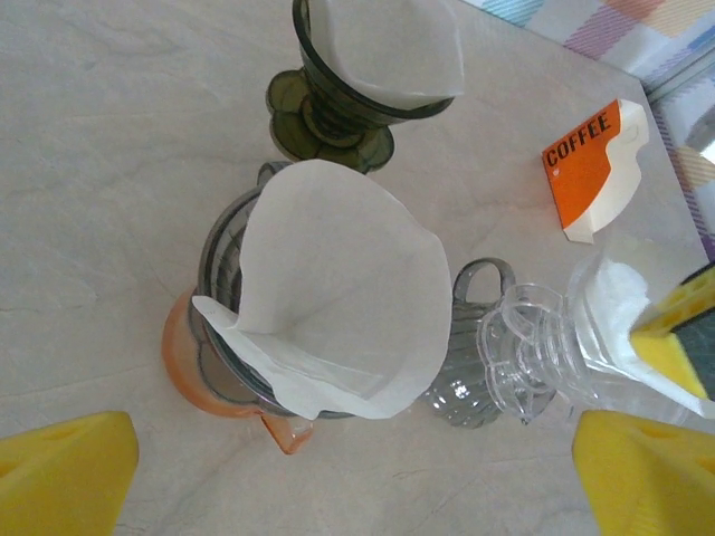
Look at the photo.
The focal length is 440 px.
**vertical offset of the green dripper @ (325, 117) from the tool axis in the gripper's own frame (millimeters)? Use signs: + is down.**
-37

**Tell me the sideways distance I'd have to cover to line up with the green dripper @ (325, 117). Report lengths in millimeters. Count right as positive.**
-16

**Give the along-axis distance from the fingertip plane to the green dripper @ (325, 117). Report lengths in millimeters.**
221

